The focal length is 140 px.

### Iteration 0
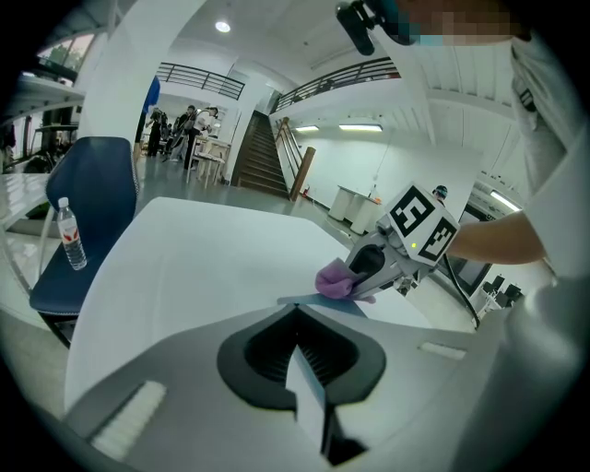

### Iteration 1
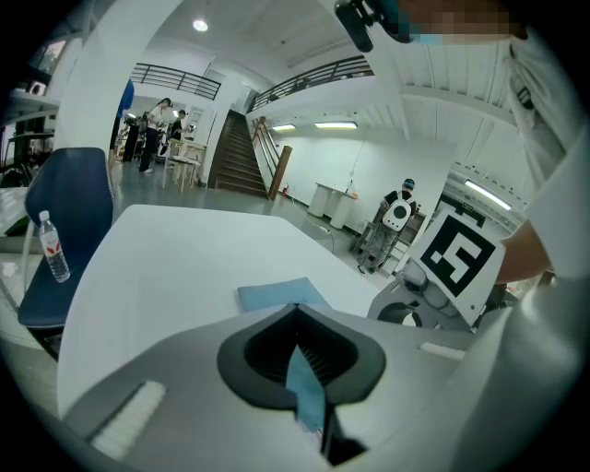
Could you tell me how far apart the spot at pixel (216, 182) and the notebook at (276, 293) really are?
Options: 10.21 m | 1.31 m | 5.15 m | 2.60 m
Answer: 2.60 m
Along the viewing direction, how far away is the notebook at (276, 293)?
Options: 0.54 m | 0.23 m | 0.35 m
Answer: 0.23 m
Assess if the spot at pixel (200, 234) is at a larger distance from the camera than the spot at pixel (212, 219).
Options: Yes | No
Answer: No
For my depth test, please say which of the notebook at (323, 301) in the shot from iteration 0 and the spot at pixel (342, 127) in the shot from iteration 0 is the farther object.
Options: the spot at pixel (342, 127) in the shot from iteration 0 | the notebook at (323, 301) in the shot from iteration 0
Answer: the spot at pixel (342, 127) in the shot from iteration 0
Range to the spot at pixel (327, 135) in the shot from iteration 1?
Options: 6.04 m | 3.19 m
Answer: 3.19 m
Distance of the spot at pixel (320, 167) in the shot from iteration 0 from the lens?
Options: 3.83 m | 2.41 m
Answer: 3.83 m
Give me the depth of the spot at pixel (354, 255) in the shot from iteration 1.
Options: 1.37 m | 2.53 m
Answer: 2.53 m
